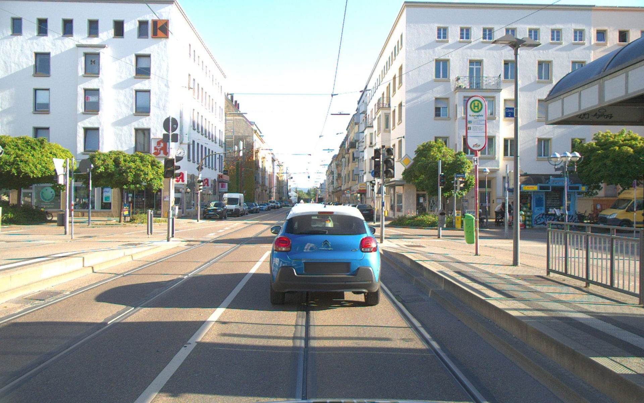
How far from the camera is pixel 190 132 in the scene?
4920 cm

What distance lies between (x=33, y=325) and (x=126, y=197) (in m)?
42.4

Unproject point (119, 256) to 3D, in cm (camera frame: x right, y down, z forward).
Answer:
(-527, 139, 1374)

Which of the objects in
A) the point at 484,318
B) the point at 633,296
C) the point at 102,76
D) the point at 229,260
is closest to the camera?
the point at 484,318

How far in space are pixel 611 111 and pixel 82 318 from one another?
23.9 feet

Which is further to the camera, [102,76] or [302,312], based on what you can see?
[102,76]

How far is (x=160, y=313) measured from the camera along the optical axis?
7394mm

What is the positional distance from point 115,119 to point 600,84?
1806 inches

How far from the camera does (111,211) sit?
151 ft

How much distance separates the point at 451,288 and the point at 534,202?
102 ft

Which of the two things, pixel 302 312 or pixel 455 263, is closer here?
pixel 302 312

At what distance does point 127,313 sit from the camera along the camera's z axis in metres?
7.66

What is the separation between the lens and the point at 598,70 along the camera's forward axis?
19.1ft

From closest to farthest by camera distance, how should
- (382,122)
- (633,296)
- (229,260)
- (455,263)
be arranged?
(633,296) < (455,263) < (229,260) < (382,122)

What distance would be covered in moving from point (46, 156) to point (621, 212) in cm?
3762

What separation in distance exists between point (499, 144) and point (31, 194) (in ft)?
132

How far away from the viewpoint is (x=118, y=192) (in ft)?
151

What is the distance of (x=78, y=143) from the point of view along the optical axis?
45871 millimetres

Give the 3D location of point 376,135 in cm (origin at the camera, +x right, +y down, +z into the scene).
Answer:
(608, -747, 6742)

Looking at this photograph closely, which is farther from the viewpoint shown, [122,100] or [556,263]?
[122,100]

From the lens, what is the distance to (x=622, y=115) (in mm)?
6934

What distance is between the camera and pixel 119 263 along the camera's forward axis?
13125 mm

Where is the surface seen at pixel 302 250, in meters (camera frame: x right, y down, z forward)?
(-0.36, 0.71, 7.76)
